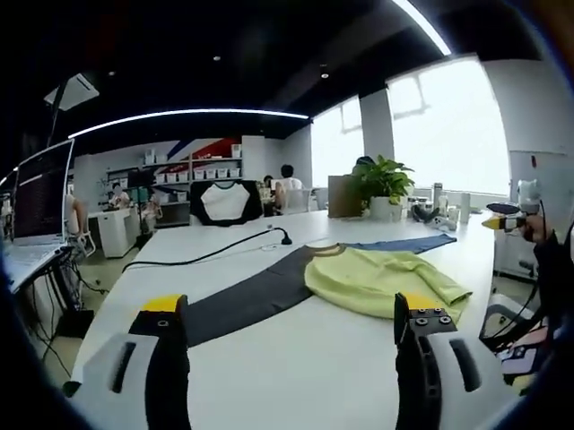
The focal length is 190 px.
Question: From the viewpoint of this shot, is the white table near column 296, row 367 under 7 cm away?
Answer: Nope.

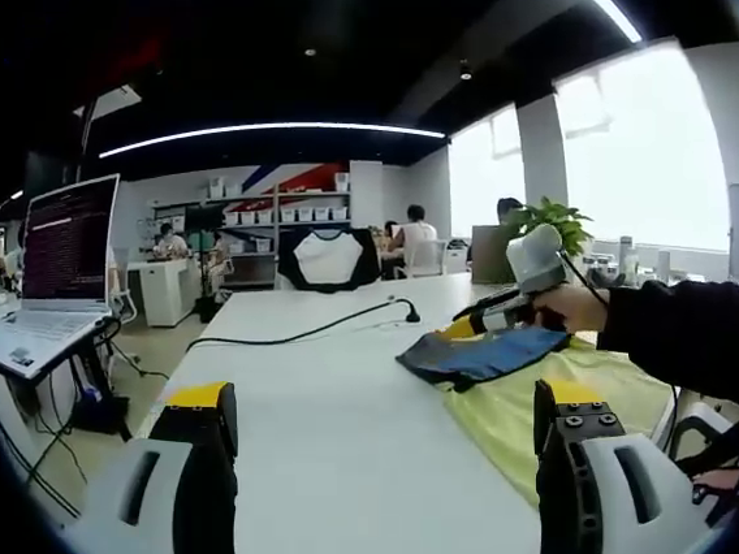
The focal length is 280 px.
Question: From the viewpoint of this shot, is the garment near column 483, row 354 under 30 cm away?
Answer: Nope.

